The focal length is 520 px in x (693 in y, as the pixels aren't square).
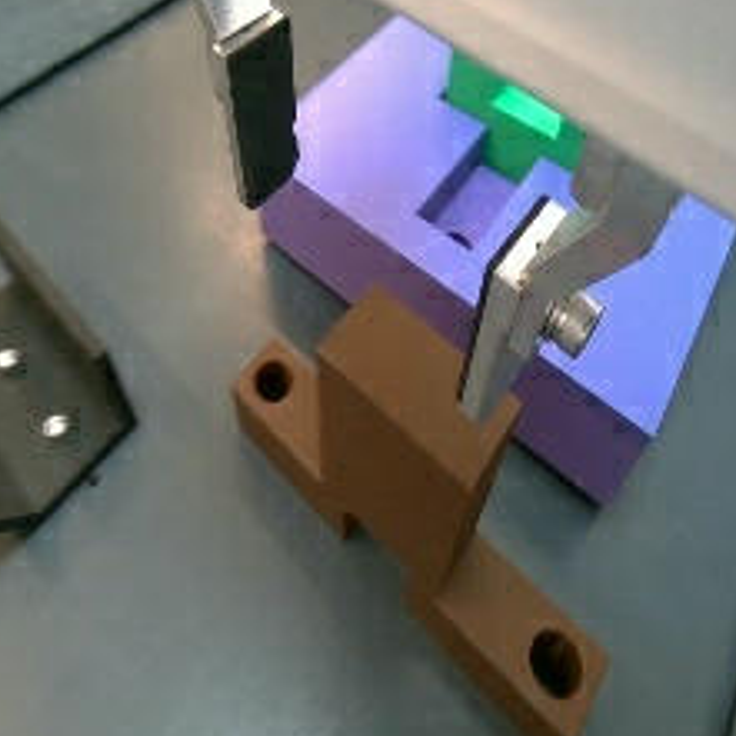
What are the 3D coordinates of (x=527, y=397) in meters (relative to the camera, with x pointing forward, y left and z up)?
(0.249, -0.075, -0.011)

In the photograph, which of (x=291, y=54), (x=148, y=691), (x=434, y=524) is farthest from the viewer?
(x=148, y=691)

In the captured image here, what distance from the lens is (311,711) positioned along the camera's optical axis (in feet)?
0.69

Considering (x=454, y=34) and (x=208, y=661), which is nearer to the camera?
(x=454, y=34)

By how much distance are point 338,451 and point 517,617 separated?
0.09 metres

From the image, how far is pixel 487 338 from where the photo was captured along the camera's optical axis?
0.12 metres

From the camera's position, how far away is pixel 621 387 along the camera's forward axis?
0.23 meters

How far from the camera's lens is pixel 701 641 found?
232 millimetres

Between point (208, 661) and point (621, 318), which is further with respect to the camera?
point (621, 318)

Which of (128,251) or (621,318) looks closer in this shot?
(621,318)

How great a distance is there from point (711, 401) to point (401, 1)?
0.28 m

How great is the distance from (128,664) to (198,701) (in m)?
0.03

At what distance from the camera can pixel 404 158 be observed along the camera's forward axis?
0.959 feet

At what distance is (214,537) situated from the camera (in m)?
0.24

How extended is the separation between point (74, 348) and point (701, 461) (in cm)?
31.9

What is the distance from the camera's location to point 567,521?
255 mm

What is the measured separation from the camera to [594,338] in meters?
0.24

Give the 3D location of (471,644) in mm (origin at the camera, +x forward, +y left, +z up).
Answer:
(200, -39, -80)

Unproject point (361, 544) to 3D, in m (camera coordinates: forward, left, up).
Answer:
(0.245, 0.003, -0.063)

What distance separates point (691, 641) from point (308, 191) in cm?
24.1

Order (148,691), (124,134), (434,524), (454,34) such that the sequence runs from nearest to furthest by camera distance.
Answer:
(454,34)
(434,524)
(148,691)
(124,134)

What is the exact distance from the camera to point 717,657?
0.23 metres

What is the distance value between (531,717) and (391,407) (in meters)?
0.11
